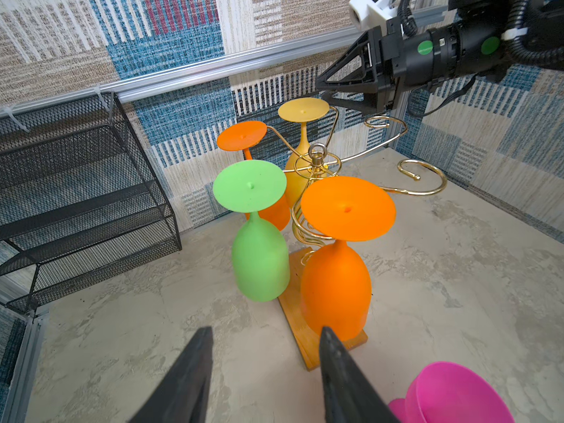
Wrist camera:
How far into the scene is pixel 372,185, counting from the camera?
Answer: 218mm from the camera.
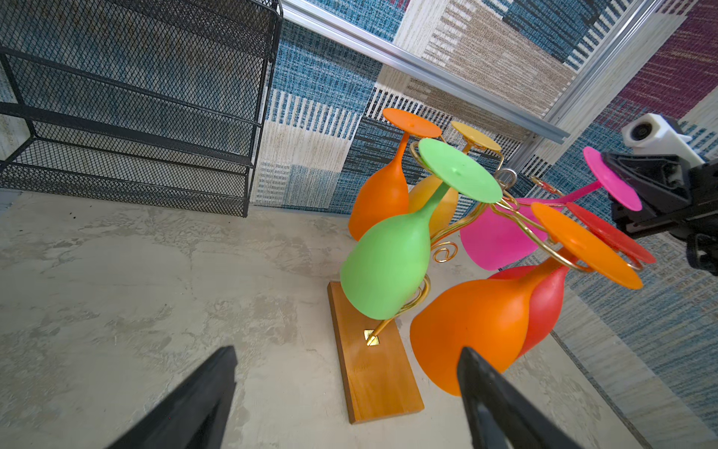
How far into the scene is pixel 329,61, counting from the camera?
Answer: 480mm from the camera.
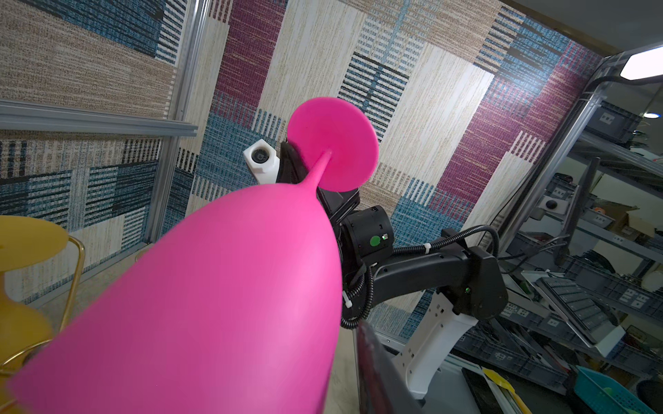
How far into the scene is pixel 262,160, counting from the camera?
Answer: 288mm from the camera.
